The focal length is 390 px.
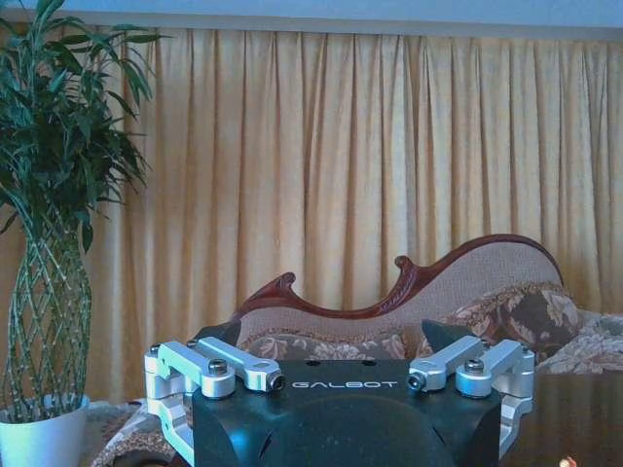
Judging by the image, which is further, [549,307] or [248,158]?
[248,158]

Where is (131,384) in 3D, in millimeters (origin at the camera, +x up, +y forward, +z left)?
(-884, 2296, 1090)

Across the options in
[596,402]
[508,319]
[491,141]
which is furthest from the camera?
[491,141]

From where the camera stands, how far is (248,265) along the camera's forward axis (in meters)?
2.373

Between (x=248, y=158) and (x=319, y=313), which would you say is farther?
(x=248, y=158)

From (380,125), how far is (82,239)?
1.784 m

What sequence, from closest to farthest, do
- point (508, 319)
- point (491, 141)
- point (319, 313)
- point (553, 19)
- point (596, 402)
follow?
point (596, 402) → point (508, 319) → point (319, 313) → point (553, 19) → point (491, 141)

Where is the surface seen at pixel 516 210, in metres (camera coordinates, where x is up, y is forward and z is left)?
(0.178, 2.476, -1.318)

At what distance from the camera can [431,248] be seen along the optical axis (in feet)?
8.008

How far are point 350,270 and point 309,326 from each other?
2.415 feet

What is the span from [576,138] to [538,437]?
2.675 meters

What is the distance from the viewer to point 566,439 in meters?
0.454

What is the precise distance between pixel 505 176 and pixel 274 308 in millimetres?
1744

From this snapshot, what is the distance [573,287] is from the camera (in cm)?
246.0

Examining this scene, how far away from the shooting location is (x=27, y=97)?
1525mm

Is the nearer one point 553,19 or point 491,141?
point 553,19

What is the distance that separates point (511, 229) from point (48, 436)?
2.574 metres

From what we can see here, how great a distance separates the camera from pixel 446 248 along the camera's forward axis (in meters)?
2.411

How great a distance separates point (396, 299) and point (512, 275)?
0.555 metres

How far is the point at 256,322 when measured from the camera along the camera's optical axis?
1753mm

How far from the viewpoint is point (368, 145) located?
2.408 m

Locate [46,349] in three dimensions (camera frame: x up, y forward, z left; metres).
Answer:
(-0.482, 1.641, 1.149)

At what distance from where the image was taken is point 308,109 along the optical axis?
239.3 centimetres
